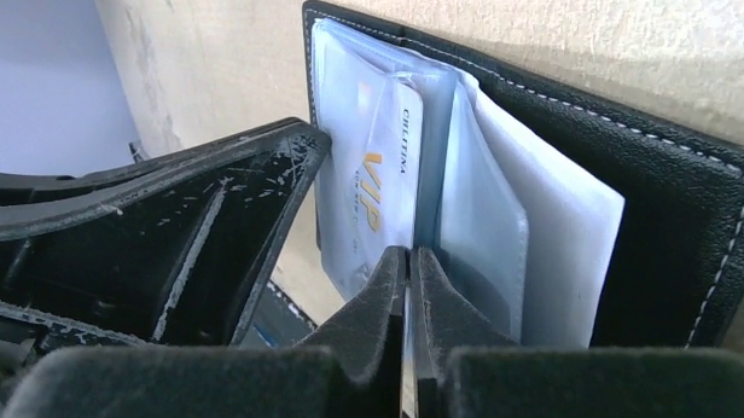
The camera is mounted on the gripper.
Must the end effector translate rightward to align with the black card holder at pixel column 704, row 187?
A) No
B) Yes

B

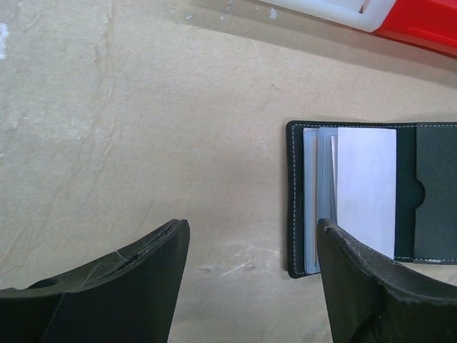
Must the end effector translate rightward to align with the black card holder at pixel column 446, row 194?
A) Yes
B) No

A

